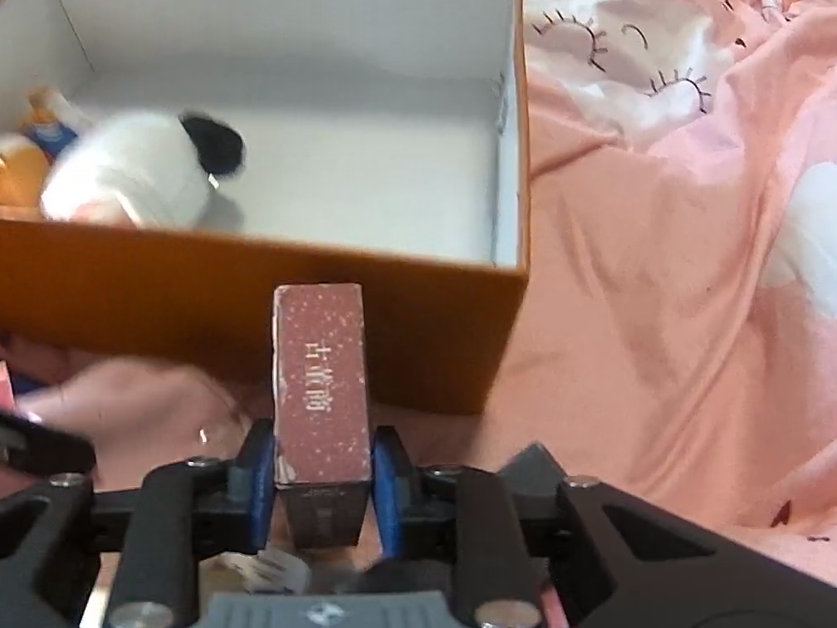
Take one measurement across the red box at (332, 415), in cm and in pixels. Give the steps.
True size ≈ 2.1 cm
Edge pixels: (273, 417), (369, 415)
Apparent size = √((369 − 273)² + (417 − 415)²) = 96 px
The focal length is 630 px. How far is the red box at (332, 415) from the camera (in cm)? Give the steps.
Distance from the camera = focal length × true size / apparent size = 630 × 2.1 / 96 = 13.8 cm
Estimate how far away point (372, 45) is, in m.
0.364
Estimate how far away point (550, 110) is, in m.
0.360
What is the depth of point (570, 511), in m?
0.080
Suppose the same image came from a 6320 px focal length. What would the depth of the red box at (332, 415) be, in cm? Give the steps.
Distance from the camera = focal length × true size / apparent size = 6320 × 2.1 / 96 = 138.2 cm
